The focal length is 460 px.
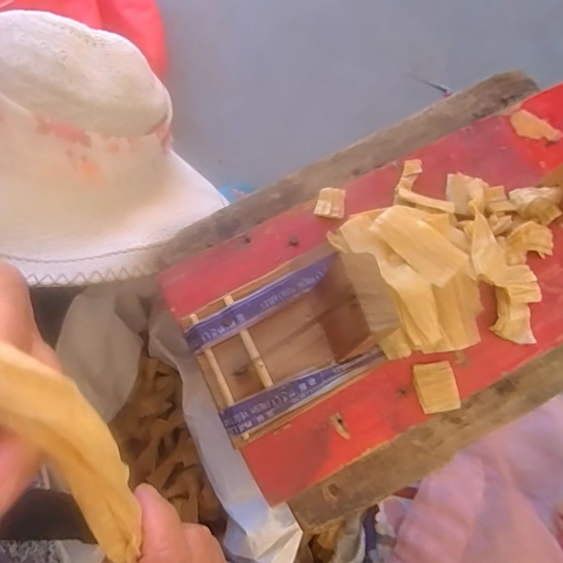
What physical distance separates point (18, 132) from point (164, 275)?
5.36 inches

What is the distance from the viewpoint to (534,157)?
1.164 ft

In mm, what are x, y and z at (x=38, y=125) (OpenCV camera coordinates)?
(-165, -106, 309)

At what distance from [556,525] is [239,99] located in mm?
864

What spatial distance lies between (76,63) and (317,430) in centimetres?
30.0

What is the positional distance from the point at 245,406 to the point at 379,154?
8.69 inches

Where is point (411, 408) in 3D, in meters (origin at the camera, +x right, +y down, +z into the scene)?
(0.083, 0.082, 0.296)

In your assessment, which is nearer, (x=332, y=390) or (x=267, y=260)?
(x=332, y=390)

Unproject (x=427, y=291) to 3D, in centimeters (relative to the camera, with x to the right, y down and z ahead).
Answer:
(8.7, 0.6, 27.8)

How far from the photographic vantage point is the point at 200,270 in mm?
319

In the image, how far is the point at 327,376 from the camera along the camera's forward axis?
278 mm

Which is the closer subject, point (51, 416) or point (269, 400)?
point (51, 416)

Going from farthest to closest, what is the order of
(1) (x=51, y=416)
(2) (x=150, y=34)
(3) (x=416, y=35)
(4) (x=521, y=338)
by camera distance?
1. (3) (x=416, y=35)
2. (2) (x=150, y=34)
3. (4) (x=521, y=338)
4. (1) (x=51, y=416)

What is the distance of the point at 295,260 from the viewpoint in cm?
30.3

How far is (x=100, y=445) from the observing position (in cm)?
15.0

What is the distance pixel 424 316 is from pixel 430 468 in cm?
10.1

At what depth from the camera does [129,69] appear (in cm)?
35.6

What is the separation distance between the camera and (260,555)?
0.335m

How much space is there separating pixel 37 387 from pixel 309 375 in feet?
0.553

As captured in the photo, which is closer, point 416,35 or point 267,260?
point 267,260

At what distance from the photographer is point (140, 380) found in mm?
469

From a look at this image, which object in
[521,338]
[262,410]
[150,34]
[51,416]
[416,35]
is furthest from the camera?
[416,35]

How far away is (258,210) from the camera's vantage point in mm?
346
